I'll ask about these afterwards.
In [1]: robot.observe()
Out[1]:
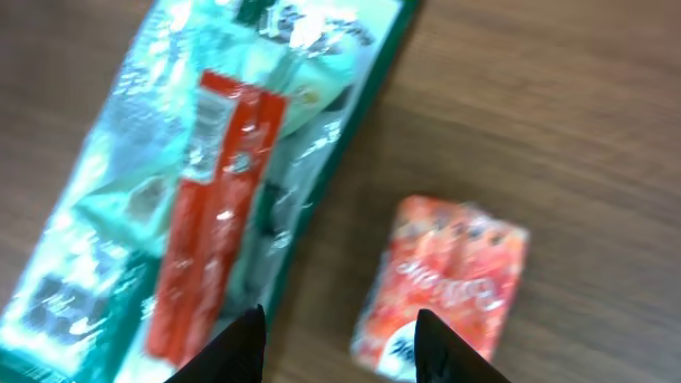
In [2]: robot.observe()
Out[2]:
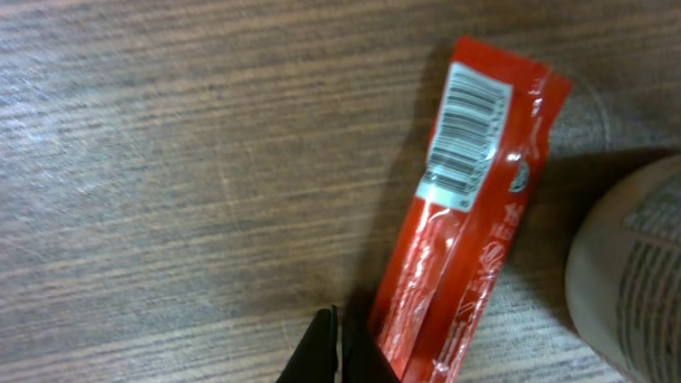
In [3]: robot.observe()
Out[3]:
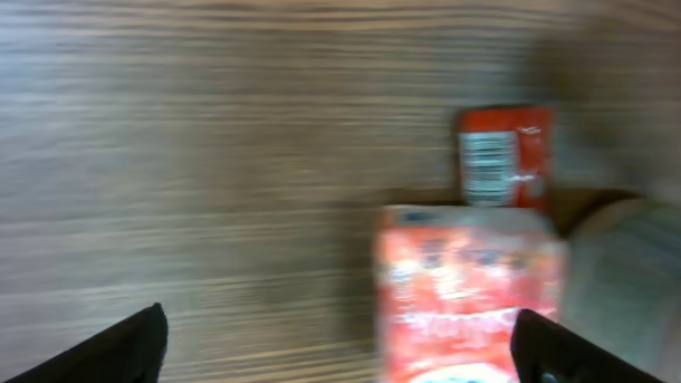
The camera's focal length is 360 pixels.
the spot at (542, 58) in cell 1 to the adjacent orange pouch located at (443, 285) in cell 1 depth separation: 33 mm
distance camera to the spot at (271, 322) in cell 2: 101 mm
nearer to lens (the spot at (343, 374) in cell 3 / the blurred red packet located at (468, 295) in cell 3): the blurred red packet located at (468, 295) in cell 3
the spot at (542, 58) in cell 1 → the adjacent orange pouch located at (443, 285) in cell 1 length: 123 mm
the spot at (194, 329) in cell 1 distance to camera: 149 mm
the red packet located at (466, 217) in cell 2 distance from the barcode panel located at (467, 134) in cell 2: 21 mm
